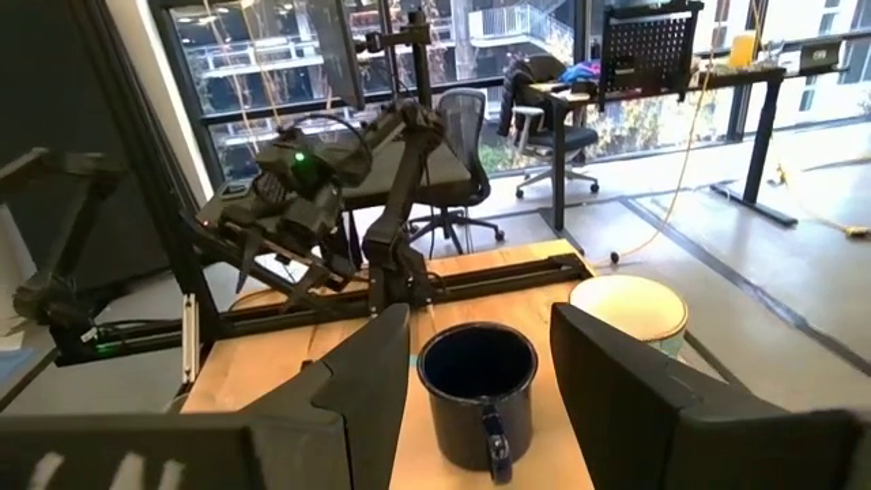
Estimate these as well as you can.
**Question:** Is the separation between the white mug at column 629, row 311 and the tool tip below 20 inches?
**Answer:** Yes.

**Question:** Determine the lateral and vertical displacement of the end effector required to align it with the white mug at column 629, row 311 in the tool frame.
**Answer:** Right: 5.6 inches; down: 4.8 inches.

